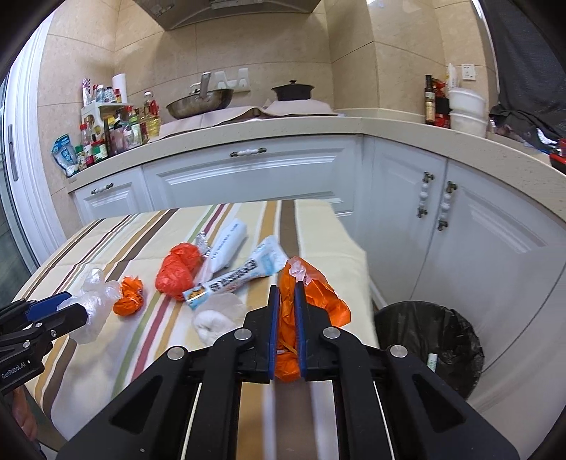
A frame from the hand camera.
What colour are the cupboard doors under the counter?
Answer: Pale grey-blue
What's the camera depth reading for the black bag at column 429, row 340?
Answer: ~36.7 cm
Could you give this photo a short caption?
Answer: A robot gripper reaches over a striped table of assorted items in a kitchen.
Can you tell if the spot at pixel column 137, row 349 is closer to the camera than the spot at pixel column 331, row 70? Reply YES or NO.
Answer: YES
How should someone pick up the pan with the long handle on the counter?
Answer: Hold it firmly by its handle and keep it level while lifting.
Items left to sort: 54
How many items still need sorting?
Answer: There are 54 items left to sort.
